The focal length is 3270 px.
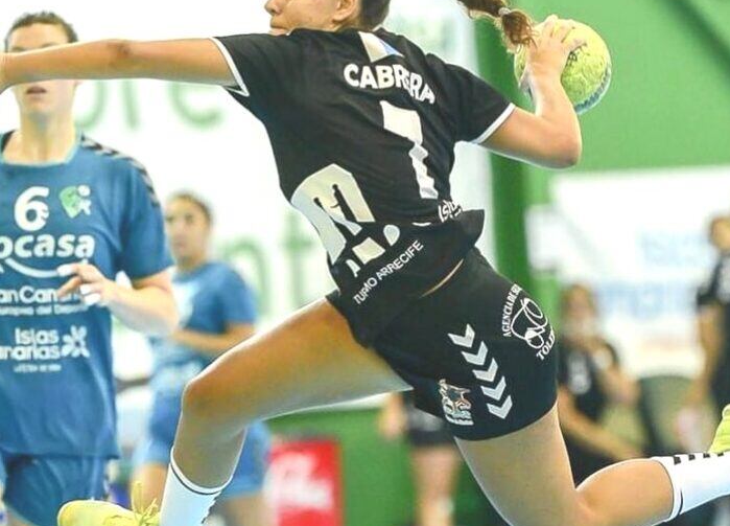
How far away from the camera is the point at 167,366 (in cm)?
1316

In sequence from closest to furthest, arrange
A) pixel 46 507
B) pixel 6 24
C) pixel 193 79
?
pixel 193 79
pixel 46 507
pixel 6 24

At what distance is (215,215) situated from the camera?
63.6 feet

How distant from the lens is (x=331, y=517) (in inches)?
739

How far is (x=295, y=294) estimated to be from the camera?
64.5ft

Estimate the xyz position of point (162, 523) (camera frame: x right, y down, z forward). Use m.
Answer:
(-0.47, 0.61, 7.64)

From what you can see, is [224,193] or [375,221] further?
[224,193]

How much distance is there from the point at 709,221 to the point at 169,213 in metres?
8.36

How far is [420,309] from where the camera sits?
703cm

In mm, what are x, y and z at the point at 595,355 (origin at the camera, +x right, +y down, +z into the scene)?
(1349, 537, 19159)

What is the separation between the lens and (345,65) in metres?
7.07

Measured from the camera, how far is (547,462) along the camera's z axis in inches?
288

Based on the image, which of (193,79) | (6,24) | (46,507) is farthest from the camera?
(6,24)

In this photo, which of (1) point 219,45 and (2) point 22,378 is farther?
(2) point 22,378

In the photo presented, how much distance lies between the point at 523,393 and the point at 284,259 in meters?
12.5

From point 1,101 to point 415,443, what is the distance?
307 centimetres

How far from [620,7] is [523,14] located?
14.2 metres

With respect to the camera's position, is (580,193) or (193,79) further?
(580,193)

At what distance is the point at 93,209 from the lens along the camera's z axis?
8584mm

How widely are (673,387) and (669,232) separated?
45.1 inches

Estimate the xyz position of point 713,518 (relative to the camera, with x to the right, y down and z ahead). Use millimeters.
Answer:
(2108, 1541, 19810)

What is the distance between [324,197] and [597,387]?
12.2 m

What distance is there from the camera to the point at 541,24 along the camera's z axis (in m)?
7.77
